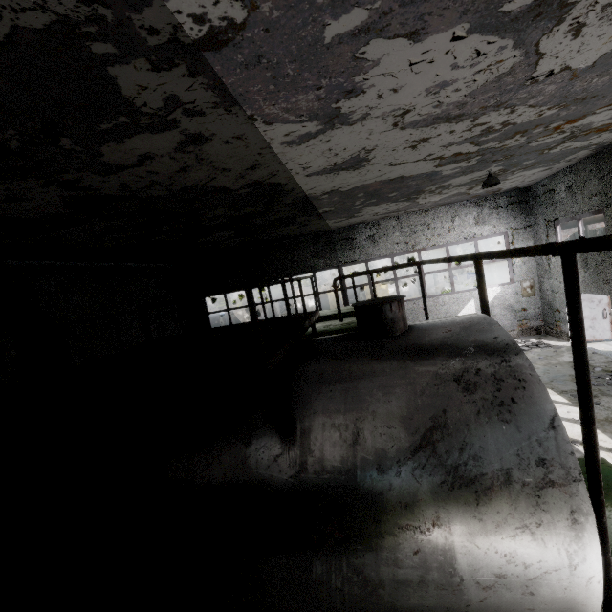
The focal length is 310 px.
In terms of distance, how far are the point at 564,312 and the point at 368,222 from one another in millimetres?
9269

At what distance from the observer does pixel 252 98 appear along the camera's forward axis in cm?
366

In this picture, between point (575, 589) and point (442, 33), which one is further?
point (442, 33)

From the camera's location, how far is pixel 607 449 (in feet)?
21.0

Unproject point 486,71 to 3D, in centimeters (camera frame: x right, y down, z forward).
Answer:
(237, -309, 402)

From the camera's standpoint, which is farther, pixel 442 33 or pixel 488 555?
pixel 442 33

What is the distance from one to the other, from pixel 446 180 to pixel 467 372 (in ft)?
27.4

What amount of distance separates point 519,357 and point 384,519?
2152 millimetres

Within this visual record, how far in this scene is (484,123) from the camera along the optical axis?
5754 millimetres

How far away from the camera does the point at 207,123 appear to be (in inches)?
157

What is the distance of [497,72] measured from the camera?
13.4 ft

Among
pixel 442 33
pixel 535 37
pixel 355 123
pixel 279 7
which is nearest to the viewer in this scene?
pixel 279 7

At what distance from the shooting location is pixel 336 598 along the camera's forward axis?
312 centimetres

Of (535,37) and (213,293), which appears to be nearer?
(213,293)

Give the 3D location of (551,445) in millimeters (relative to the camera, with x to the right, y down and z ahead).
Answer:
(2203, 1250, 2748)

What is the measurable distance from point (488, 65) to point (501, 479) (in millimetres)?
4802

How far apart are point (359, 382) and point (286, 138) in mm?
3848

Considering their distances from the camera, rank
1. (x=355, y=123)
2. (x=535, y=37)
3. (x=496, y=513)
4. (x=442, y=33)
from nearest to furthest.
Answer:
1. (x=496, y=513)
2. (x=442, y=33)
3. (x=535, y=37)
4. (x=355, y=123)

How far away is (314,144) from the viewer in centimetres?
524

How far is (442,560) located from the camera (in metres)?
2.80

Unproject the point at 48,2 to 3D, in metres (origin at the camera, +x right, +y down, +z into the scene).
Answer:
(-1.80, -2.12, 2.13)

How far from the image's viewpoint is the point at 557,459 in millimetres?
2701

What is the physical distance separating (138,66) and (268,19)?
50.3 inches
